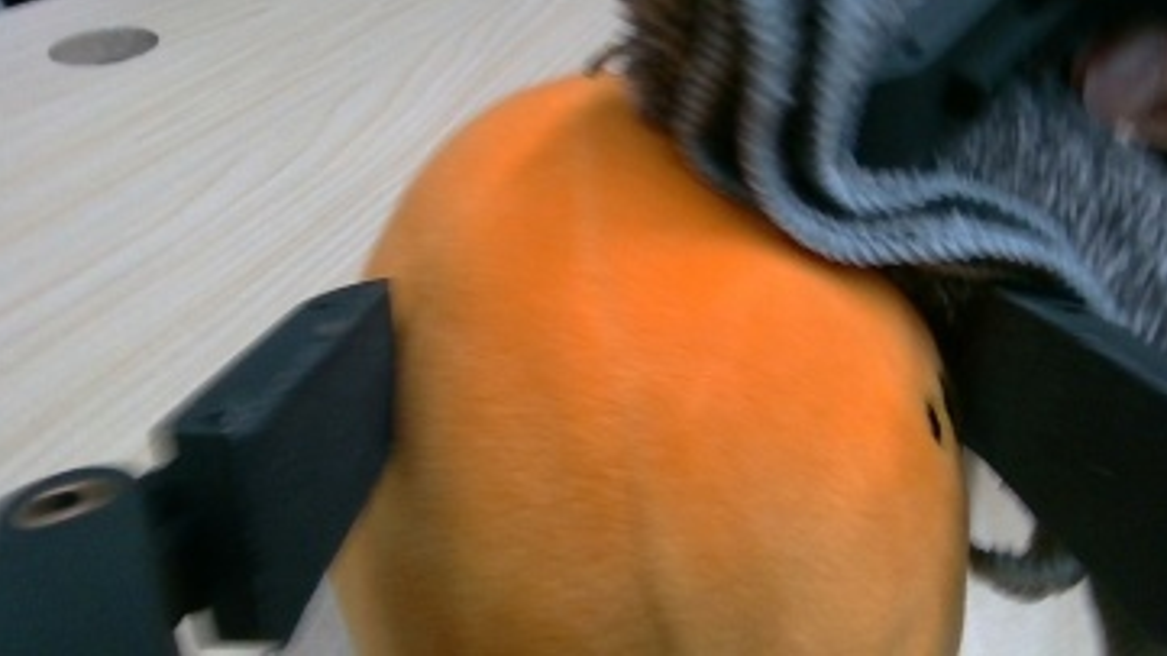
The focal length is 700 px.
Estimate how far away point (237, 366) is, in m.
0.070
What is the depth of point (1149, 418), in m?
0.064
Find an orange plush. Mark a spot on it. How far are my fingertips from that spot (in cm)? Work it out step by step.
Where the fingertips would meet: pixel (684, 308), depth ~ 11.2 cm
Orange plush: pixel (670, 486), depth ~ 8.5 cm
Ahead = object depth - fingertip depth = 8.5 - 11.2 = -2.7 cm
Right of the fingertips ~ -0.4 cm
Down from the fingertips ~ 2.0 cm
Straight-line distance = sqrt(ahead**2 + right**2 + down**2) = sqrt((-2.7)**2 + (-0.4)**2 + 2.0**2) = 3.4 cm
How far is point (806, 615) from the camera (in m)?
0.080
